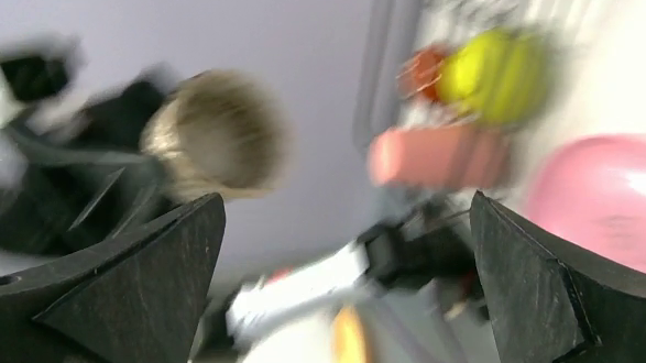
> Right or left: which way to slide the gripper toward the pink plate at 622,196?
Right
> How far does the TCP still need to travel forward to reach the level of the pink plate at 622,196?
~13.3 centimetres
